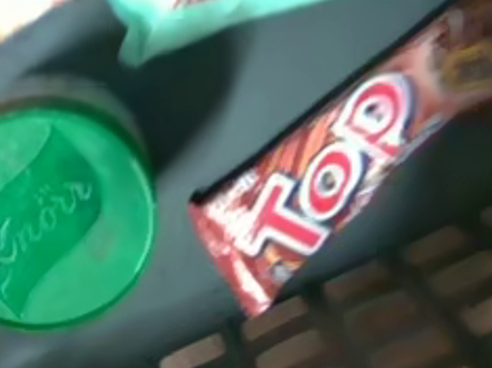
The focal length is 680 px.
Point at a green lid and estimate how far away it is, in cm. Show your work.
Location: (40, 195)
Endpoints: (18, 109), (63, 326)
Apparent span = sqrt((63 - 18)^2 + (326 - 109)^2) = 222 px
Real span: about 6.4 cm
Depth = focal length * real span / apparent span = 680 * 6.4 / 222 = 19.6 cm
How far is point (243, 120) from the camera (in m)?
0.28
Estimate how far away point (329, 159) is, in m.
0.27
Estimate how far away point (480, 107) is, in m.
0.29
